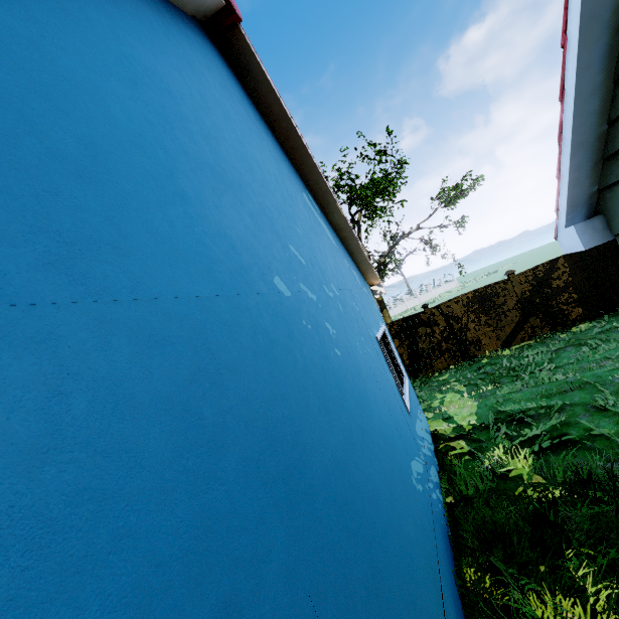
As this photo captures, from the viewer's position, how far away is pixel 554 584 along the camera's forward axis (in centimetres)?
353

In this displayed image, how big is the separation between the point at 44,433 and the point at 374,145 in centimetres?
1639

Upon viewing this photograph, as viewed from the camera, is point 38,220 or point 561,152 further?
point 561,152

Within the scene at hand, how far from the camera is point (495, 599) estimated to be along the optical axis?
3.58m

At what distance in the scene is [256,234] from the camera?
227 centimetres

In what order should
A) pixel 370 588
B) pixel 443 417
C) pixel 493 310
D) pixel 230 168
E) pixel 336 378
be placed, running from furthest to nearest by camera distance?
pixel 493 310
pixel 443 417
pixel 336 378
pixel 230 168
pixel 370 588

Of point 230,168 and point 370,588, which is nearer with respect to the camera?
point 370,588

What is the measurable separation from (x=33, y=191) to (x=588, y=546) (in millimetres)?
5426

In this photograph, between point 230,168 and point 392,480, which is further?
point 392,480

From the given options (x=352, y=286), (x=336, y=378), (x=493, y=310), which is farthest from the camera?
(x=493, y=310)

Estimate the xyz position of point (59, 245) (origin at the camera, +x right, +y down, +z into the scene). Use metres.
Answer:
(-0.68, -0.18, 0.87)

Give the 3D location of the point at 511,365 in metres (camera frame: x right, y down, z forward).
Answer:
(6.15, 1.71, 9.83)

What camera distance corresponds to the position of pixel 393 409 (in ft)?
14.4

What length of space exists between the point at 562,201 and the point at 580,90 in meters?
1.21

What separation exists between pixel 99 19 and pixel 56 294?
5.04 feet

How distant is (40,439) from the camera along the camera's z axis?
66cm

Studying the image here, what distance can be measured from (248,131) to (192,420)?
304 centimetres

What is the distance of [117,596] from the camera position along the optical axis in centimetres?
68

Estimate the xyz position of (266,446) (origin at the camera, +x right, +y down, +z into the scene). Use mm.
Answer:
(-185, 584, 1376)

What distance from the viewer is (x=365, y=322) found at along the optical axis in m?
5.22

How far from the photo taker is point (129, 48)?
1.66 meters

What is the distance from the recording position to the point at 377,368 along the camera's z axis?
14.9 ft

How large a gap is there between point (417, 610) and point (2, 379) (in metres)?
2.83
